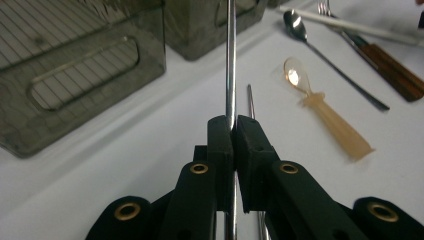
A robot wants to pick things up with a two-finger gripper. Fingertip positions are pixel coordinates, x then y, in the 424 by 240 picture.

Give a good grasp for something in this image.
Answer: [[319, 129], [343, 116]]

